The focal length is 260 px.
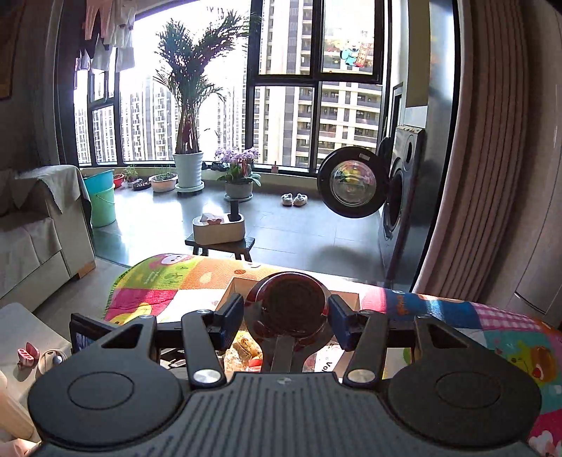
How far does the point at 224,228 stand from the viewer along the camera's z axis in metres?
1.152

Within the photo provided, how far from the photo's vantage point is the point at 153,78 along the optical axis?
228.4 cm

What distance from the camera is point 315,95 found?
2241 millimetres

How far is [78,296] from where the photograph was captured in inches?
40.91

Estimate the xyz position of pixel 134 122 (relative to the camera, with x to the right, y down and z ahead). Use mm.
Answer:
(-1981, -1482, 2788)

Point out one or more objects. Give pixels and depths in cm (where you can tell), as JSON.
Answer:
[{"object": "sofa", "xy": [32, 229]}, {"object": "white holder", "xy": [220, 229], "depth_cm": 114.6}, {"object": "box", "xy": [232, 285], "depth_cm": 38.6}, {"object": "clear wrapper", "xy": [239, 355]}]

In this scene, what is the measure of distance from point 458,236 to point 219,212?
5.854ft

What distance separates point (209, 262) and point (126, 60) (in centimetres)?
295.8

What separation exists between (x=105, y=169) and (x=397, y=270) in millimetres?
3729

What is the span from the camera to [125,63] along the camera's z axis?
2.041 meters

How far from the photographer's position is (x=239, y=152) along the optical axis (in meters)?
2.268

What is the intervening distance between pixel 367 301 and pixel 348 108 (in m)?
2.284

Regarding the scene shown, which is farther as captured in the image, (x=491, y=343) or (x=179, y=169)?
(x=179, y=169)

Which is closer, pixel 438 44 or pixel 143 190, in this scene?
pixel 438 44

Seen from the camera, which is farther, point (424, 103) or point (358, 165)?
point (358, 165)

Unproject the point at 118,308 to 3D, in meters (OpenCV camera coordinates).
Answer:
(-0.373, 0.160, 0.485)

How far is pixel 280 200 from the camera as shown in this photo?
2.450m

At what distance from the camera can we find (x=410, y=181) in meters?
1.139
